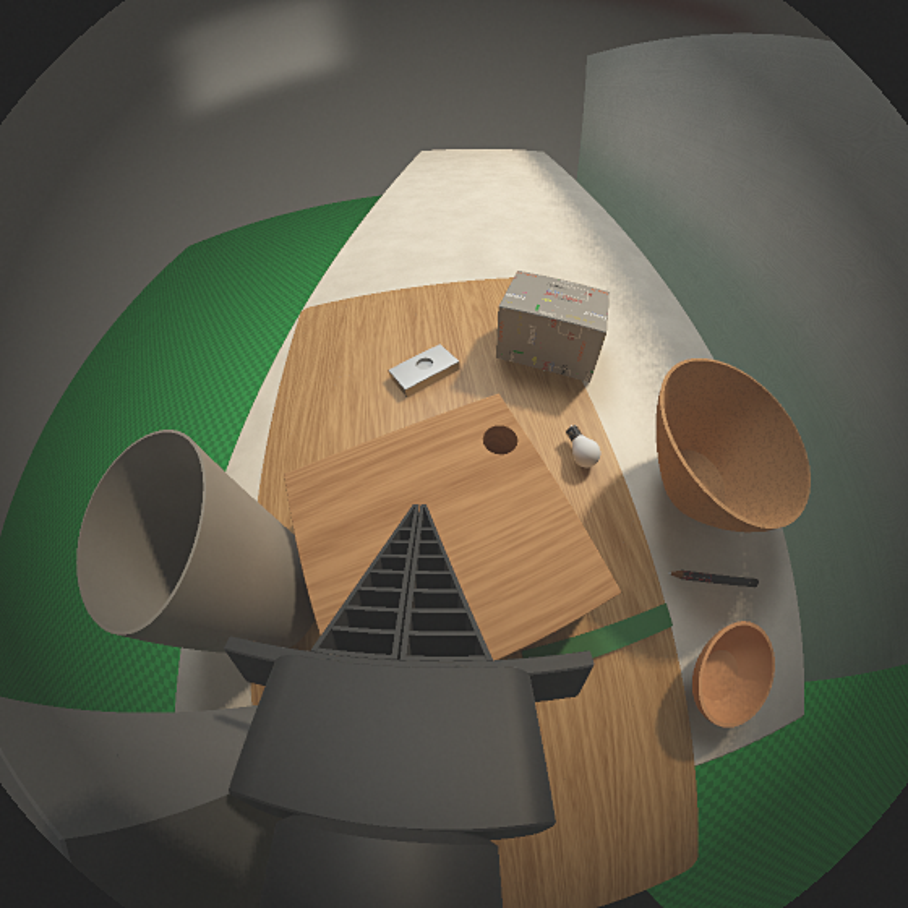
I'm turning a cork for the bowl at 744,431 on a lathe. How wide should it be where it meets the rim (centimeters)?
14.8 centimeters
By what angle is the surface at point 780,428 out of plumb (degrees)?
16°
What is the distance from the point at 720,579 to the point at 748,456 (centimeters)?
11.7 centimeters
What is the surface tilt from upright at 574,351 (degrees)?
0°
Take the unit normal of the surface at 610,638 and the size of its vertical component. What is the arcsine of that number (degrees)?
90°
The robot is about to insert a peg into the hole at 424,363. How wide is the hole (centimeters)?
1.8 centimeters
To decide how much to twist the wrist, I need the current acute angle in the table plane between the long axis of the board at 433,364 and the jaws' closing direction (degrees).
35°
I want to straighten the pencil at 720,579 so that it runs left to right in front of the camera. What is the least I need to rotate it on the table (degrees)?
15°
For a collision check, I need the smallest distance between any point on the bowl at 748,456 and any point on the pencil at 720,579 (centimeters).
3.9 centimeters
